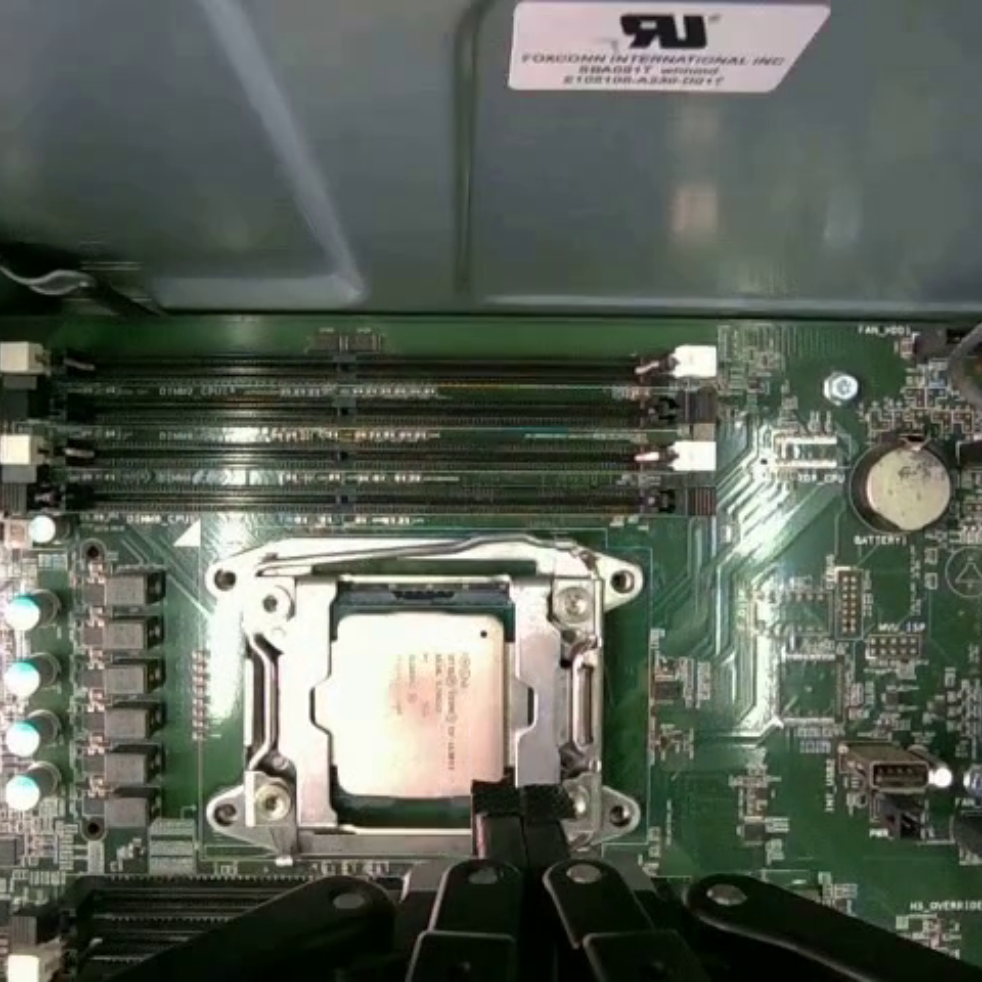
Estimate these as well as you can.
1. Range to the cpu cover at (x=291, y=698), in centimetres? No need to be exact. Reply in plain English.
From where the picture was taken, the cpu cover at (x=291, y=698) is about 19 cm away.
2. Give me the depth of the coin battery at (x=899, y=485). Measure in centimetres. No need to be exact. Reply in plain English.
Looking through the camera, the coin battery at (x=899, y=485) is about 19 cm away.
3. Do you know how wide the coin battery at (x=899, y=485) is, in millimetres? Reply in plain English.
To fit around the coin battery at (x=899, y=485), the fingers should spread 23 mm.
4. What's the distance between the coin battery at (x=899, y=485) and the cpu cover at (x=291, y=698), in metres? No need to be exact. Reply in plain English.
Straight-line distance, the coin battery at (x=899, y=485) to the cpu cover at (x=291, y=698): 0.15 m.
